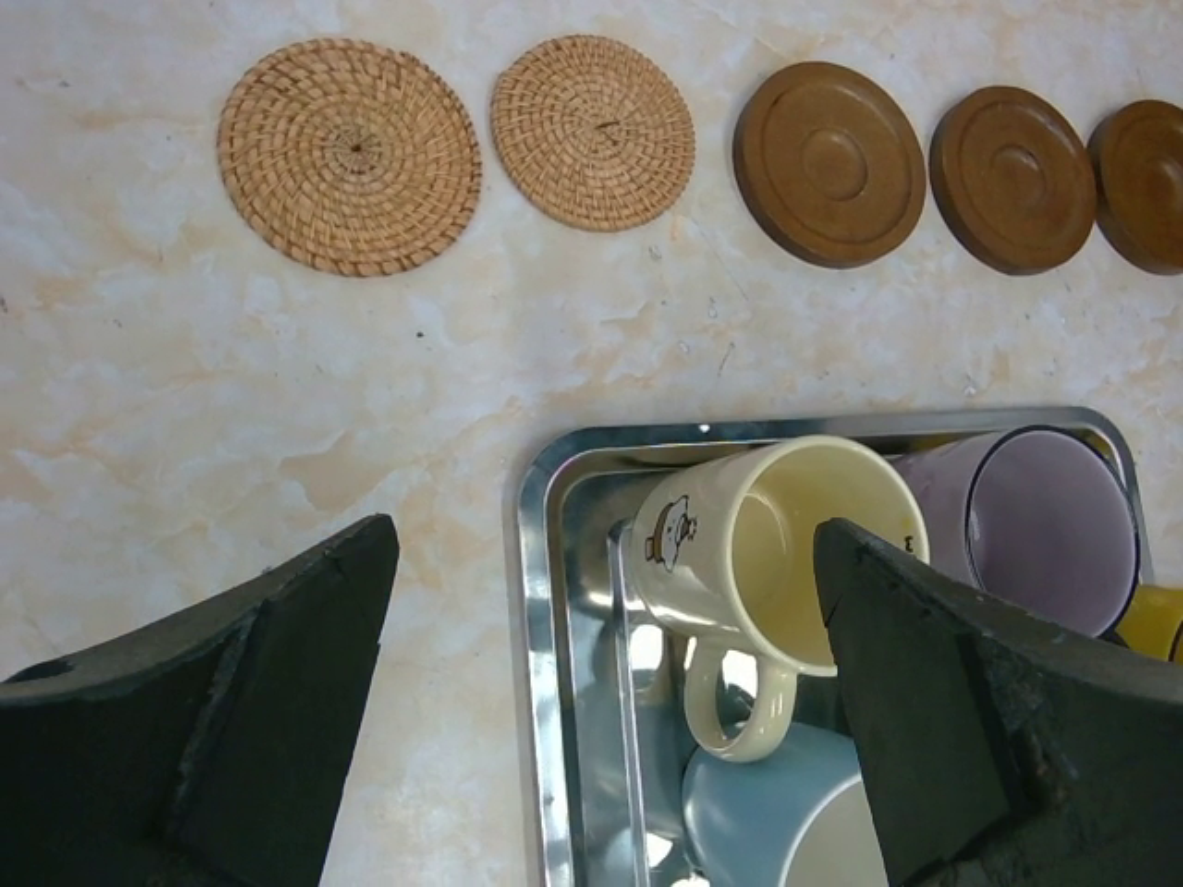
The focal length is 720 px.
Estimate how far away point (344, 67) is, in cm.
31.0
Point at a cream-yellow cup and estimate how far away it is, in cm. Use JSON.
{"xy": [721, 540], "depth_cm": 23.3}
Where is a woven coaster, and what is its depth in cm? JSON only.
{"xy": [346, 146], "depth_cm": 30.5}
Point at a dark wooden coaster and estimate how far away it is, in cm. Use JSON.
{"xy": [1135, 148], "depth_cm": 43.4}
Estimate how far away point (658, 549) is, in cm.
28.4
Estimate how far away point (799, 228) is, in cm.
35.9
